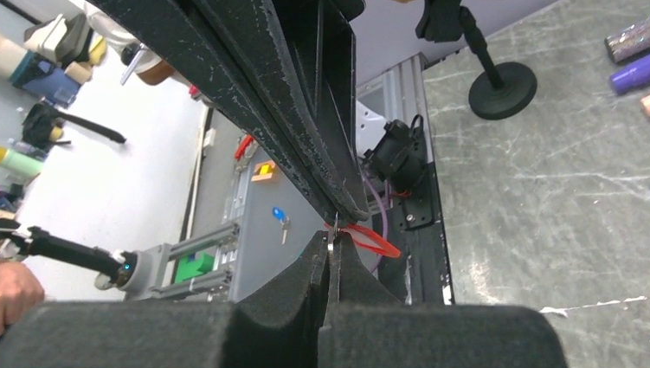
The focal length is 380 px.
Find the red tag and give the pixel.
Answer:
(375, 241)

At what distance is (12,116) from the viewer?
2335 mm

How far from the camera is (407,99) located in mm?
759

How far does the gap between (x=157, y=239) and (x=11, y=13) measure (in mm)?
1826

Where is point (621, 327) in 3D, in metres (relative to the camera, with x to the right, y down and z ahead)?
(0.327, 0.158, 0.387)

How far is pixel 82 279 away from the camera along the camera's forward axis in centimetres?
203.9

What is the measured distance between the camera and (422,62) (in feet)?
2.58

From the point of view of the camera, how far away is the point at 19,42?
8.604 ft

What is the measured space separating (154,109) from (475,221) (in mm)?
2866

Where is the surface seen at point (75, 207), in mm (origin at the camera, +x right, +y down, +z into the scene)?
(-1448, 137, 2259)

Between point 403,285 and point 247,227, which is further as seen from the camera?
point 247,227

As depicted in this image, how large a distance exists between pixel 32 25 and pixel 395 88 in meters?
3.06

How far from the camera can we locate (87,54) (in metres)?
2.64

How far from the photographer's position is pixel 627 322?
38.5 cm

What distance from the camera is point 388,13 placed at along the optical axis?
72.6cm

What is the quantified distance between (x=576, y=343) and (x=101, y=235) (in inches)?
98.15

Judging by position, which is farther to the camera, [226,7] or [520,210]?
[520,210]

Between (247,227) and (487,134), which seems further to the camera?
(247,227)
